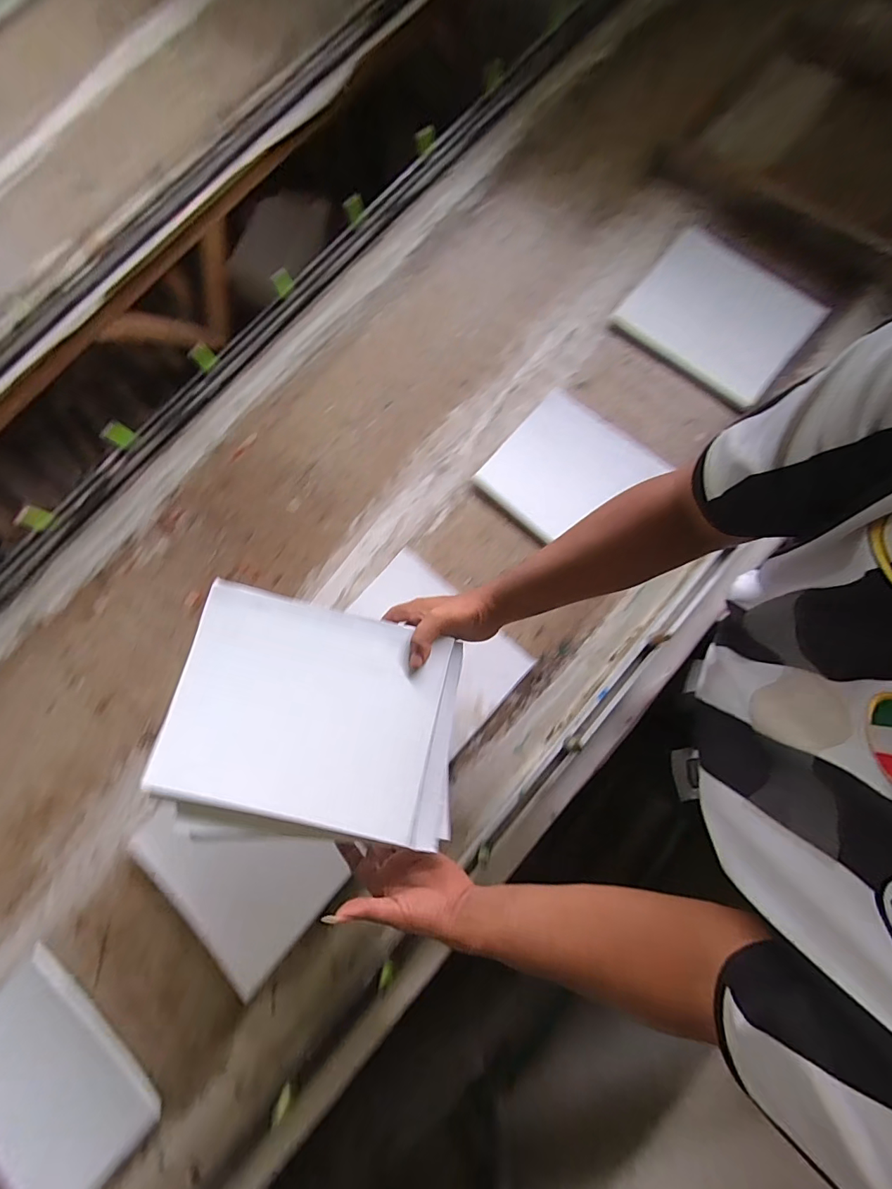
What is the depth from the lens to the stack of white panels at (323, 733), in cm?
50.2
